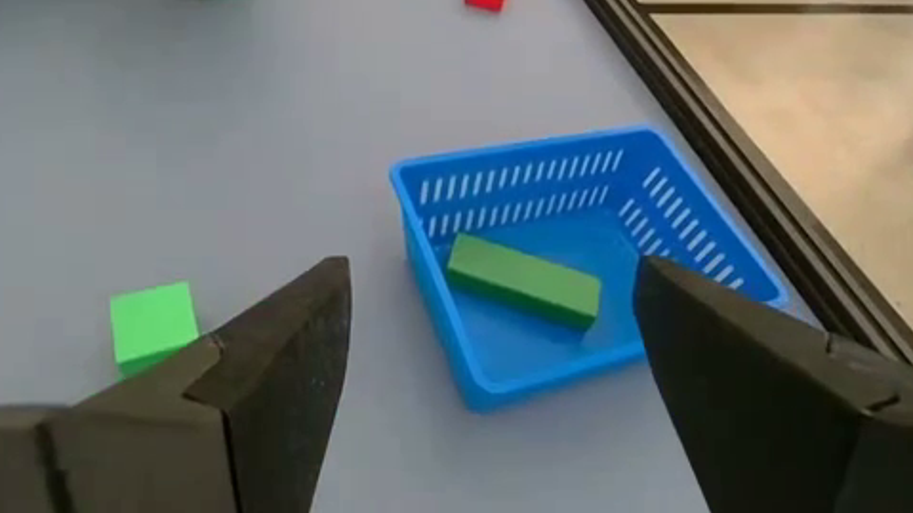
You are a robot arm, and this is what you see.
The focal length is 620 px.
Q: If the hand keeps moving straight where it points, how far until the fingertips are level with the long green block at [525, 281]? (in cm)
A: Around 16.3 centimeters to go.
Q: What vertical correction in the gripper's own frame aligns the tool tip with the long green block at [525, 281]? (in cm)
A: Move the gripper 9.6 centimeters down.
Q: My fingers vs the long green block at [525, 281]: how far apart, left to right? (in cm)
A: From here, 3.3 centimeters to the right.
